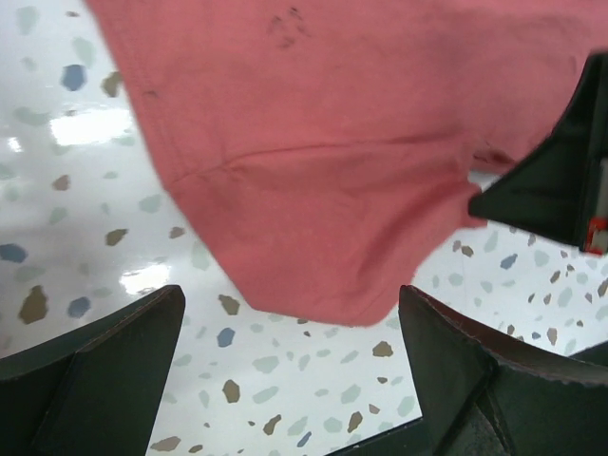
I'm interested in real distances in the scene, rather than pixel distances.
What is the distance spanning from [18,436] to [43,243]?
0.207 metres

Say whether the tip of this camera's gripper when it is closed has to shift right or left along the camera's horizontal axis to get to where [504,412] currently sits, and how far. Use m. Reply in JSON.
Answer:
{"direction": "right", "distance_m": 0.046}

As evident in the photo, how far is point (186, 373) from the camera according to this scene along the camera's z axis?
272 mm

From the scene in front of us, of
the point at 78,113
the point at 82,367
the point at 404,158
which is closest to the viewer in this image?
the point at 82,367

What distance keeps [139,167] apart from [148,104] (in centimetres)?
4.1

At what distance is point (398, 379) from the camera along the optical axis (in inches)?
12.83

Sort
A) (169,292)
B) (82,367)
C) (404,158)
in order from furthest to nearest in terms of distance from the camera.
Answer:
1. (404,158)
2. (169,292)
3. (82,367)

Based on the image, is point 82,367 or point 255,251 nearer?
point 82,367

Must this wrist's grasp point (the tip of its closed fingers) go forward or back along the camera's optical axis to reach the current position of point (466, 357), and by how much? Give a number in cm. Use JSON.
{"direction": "back", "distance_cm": 6.1}

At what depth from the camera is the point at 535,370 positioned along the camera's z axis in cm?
6.8

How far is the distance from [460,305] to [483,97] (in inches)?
6.98

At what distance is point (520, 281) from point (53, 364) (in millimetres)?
367

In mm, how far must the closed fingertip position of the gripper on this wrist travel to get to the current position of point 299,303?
137

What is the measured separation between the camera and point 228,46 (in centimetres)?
23.9

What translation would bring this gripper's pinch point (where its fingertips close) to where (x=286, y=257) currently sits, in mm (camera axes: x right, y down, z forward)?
(-9, -5, 128)

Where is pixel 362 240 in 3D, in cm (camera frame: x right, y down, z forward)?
(4.0, 0.7, 28.5)

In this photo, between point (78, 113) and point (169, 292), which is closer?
point (169, 292)

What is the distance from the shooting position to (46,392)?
70 millimetres

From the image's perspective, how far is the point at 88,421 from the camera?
83 mm

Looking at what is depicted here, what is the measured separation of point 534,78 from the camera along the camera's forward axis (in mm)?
306

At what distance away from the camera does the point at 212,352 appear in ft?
0.901

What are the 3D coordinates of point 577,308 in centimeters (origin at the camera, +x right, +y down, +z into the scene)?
(27.0, 7.8, 37.0)

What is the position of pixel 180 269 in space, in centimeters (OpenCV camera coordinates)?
(-9.0, 2.7, 25.7)

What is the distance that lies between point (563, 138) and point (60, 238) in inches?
12.01

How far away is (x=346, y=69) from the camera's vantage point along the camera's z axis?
262 mm

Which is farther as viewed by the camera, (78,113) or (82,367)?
(78,113)

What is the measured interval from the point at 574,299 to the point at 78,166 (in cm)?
44.5
